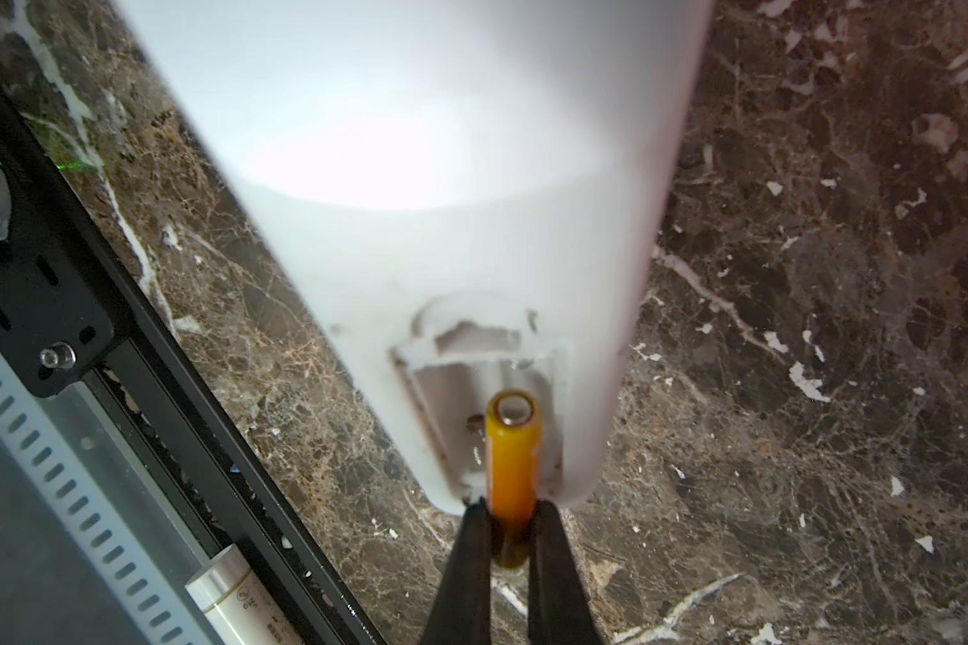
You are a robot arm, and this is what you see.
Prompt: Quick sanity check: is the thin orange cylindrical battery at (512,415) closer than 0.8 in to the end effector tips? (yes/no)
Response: No.

